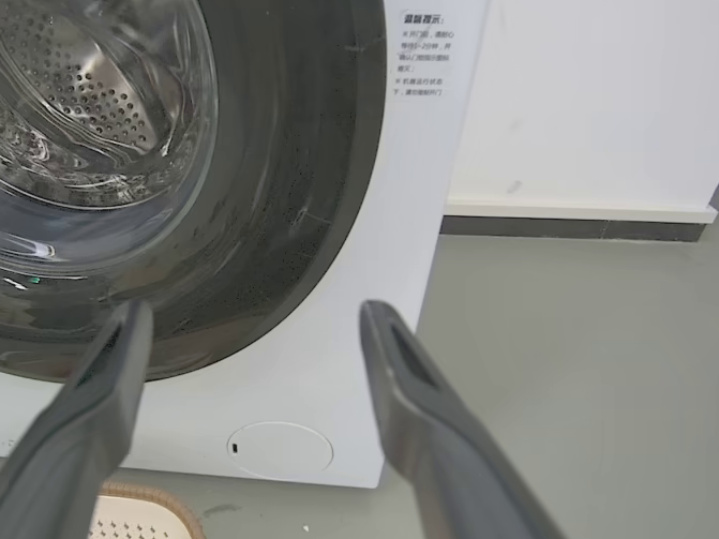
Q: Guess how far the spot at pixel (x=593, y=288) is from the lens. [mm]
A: Roughly 1035 mm.
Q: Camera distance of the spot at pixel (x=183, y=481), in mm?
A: Roughly 629 mm.
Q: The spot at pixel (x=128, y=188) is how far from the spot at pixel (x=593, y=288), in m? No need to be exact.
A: Roughly 0.87 m.
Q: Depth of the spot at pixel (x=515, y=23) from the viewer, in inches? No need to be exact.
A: Roughly 36 in.
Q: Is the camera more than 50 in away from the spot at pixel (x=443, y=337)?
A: No.
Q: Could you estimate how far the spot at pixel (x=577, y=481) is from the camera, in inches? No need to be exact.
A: Roughly 28 in.
